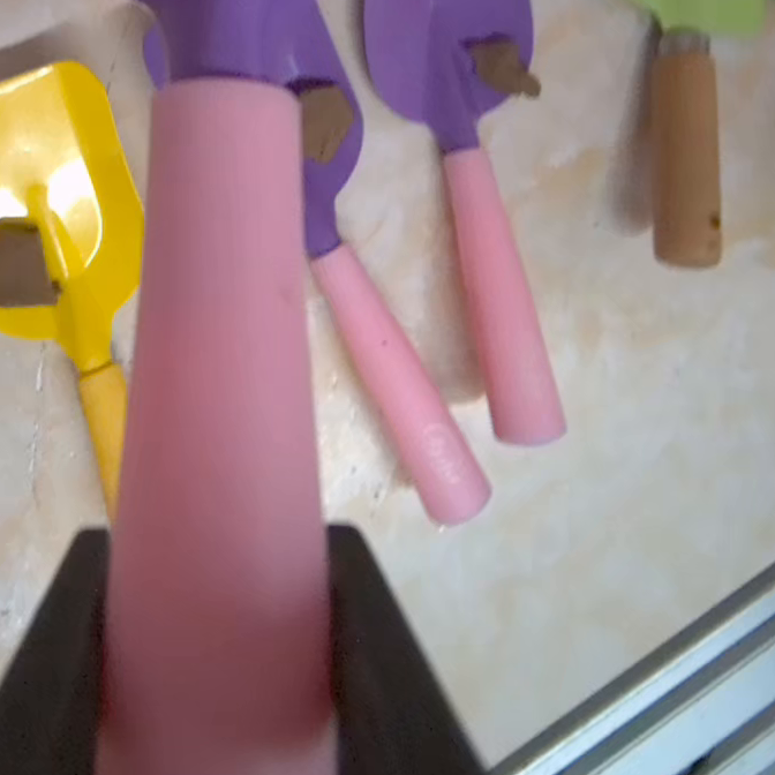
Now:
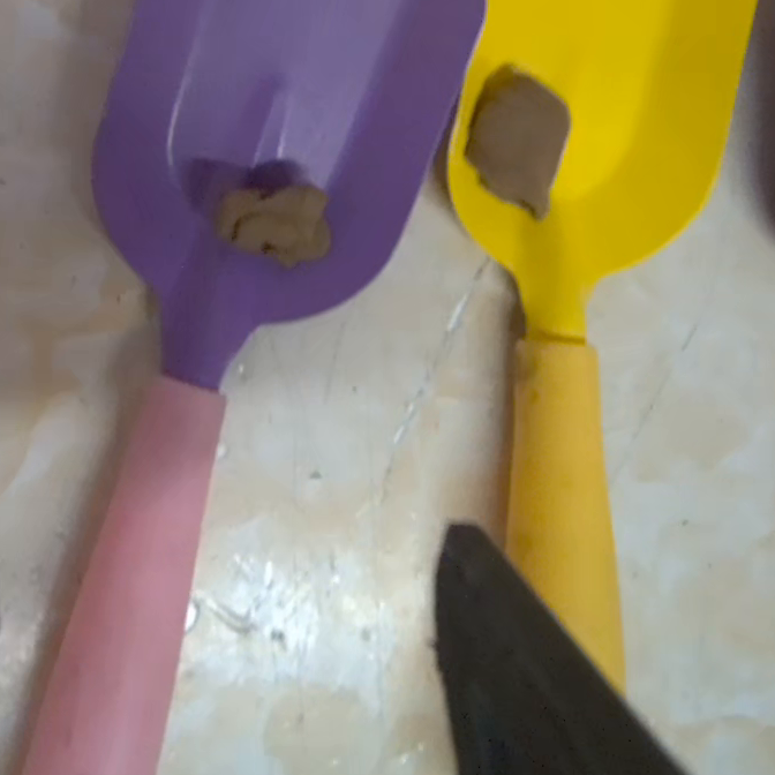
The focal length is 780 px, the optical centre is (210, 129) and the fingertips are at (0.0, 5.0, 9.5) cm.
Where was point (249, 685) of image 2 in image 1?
out of view
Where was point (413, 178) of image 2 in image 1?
out of view
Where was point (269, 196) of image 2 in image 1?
out of view
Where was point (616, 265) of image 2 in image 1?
[120, 302]
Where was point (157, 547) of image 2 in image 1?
out of view
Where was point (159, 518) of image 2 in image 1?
out of view
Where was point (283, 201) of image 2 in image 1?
out of view
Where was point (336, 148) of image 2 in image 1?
out of view
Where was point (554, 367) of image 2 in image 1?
[91, 392]
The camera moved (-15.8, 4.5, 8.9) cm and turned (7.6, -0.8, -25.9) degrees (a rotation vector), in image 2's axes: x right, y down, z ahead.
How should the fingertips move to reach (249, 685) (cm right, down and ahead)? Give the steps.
In image 1: out of view, so can't triangulate
Depth ≈ 17.2 cm
Right of the camera ≈ 0.8 cm
Down from the camera ≈ 11.5 cm
From the fingertips = (right, down, depth) − fingertips = (0.8, 11.5, 17.2) − (0.0, 5.0, 9.5) = (0.8, 6.5, 7.7) cm
Between the fingers? no
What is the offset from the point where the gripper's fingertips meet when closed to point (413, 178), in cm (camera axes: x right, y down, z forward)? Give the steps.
In image 1: out of view, so can't triangulate
Depth ≈ 17.2 cm
Right of the camera = (x − centre x) × depth ÷ focal length = (413 − 210) × 17.2 ÷ 780 = 4.5 cm
Down from the camera = (y − centre y) × depth ÷ focal length = (178 − 129) × 17.2 ÷ 780 = 1.1 cm
From the fingertips = (right, down, depth) − fingertips = (4.5, 1.1, 17.2) − (0.0, 5.0, 9.5) = (4.5, -3.9, 7.7) cm
Between the fingers? no
